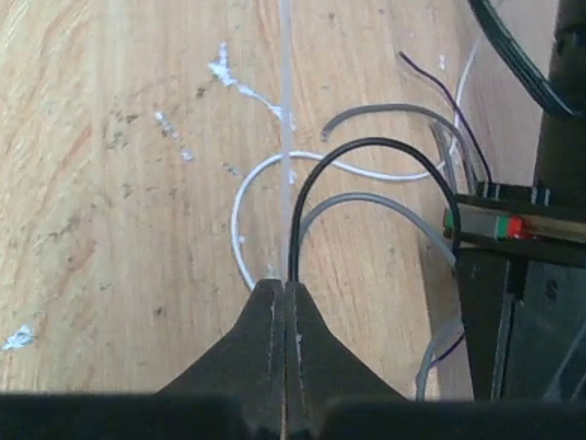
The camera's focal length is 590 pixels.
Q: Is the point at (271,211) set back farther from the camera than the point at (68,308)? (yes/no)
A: Yes
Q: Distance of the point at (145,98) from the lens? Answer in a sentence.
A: In camera coordinates, the point at (145,98) has a depth of 19.4 cm.
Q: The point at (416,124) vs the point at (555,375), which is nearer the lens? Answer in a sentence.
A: Out of the point at (416,124) and the point at (555,375), closest to the camera is the point at (555,375).
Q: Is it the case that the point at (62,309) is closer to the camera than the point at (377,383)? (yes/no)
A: No
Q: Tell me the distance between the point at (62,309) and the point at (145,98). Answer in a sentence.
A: distance from the point at (62,309) to the point at (145,98) is roughly 7.3 cm
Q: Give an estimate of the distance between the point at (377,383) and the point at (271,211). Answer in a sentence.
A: The straight-line distance between the point at (377,383) and the point at (271,211) is 13.3 cm.
